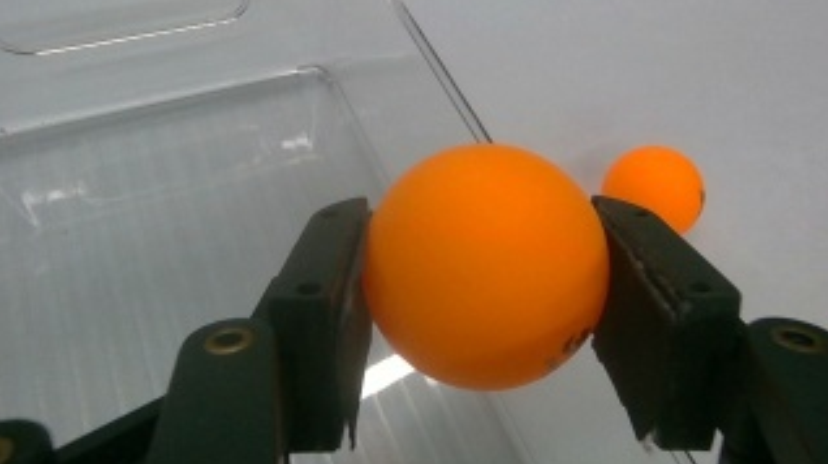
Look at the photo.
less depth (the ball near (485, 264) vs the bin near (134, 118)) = The ball
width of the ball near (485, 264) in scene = 0.03 m
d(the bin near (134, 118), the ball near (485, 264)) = 0.21 m
